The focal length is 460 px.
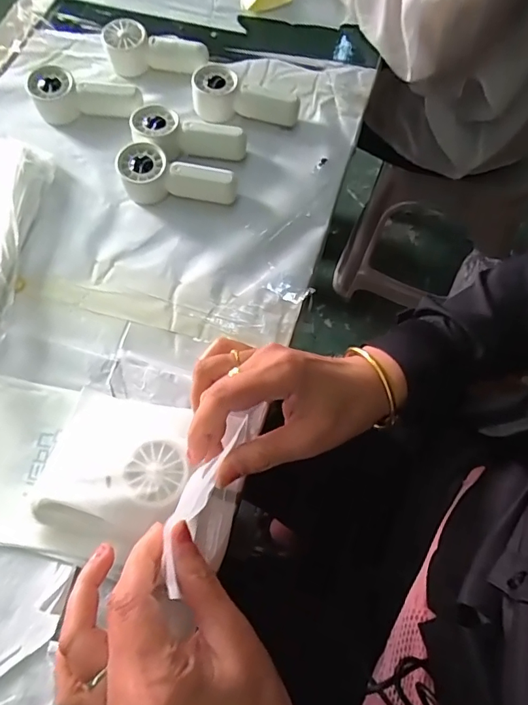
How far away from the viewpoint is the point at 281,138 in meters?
0.479

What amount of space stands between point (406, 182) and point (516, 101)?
0.262m

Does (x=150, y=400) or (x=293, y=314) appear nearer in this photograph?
(x=150, y=400)

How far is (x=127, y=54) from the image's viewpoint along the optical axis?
494 mm

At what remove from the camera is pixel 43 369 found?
0.375m

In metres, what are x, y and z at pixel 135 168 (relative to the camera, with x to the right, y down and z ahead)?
(-0.121, -0.173, 0.432)

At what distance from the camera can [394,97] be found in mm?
667

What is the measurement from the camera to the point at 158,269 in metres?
0.414

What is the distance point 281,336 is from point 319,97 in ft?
0.970

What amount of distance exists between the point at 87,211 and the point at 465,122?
0.530m

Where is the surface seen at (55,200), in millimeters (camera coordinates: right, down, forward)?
(-202, -147, 444)

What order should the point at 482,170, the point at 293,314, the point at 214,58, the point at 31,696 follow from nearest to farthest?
the point at 31,696
the point at 293,314
the point at 214,58
the point at 482,170

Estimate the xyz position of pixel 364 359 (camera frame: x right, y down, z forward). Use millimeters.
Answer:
(72, 5, 329)

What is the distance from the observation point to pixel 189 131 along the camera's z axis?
1.453ft

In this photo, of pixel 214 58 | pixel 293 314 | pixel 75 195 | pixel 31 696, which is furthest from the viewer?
pixel 214 58

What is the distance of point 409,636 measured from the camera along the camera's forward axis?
32.7cm

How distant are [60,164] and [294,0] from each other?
1.158 feet

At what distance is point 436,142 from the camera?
699mm

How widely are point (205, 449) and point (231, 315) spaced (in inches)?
5.77

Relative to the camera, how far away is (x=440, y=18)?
468 millimetres

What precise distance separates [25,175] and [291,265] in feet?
0.868

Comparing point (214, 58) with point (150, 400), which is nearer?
point (150, 400)
